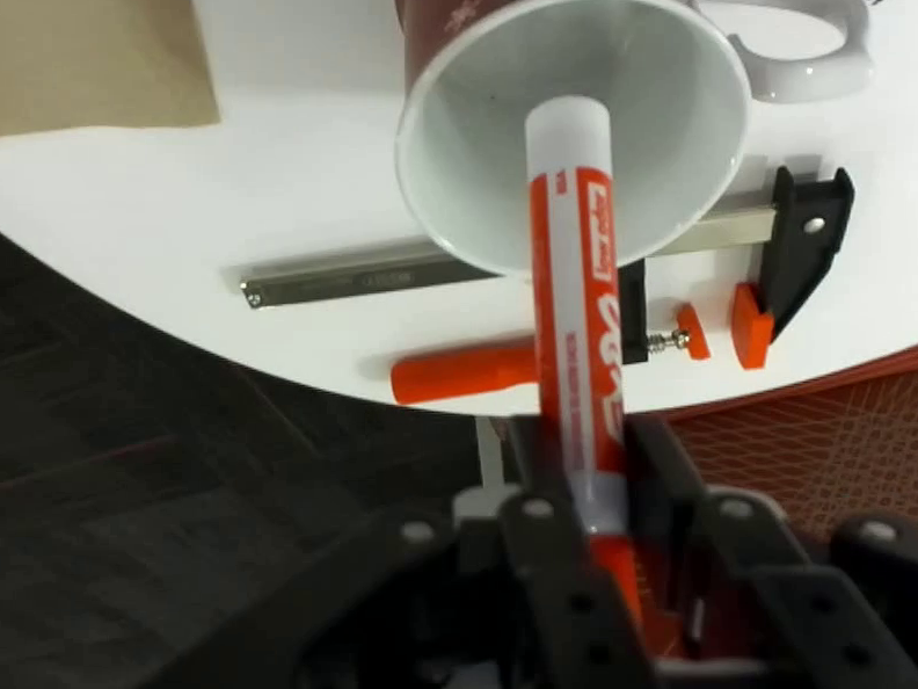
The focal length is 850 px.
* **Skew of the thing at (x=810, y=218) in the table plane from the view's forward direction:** 2°
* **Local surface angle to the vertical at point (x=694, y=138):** 9°
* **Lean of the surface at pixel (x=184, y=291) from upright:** 90°
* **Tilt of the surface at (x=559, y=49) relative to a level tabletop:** 12°
